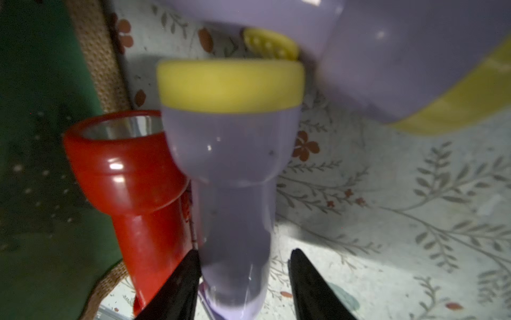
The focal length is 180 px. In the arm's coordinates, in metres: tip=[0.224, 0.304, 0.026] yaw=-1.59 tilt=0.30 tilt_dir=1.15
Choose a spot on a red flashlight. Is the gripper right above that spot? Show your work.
Red flashlight: pixel (138, 177)
Spot straight below the gripper: (248, 259)
Error right in the picture ≈ -0.034 m
Error up in the picture ≈ 0.051 m
Picture right, in the arm's axes = (cos(yaw), sin(yaw)) = (cos(-1.59), sin(-1.59)) = (-0.019, -1.000)
Picture up, in the arm's axes = (-sin(yaw), cos(yaw)) = (1.000, -0.019)
Move = error right · picture right + error up · picture up = -0.034 · (-0.019, -1.000) + 0.051 · (1.000, -0.019) = (0.052, 0.033) m
Goal = tip + move = (0.224, 0.304) + (0.052, 0.033) = (0.276, 0.337) m
Length of the move = √(0.052² + 0.033²) = 0.062 m
Lined up (within 0.02 m)? 0.062 ≥ 0.02, so no
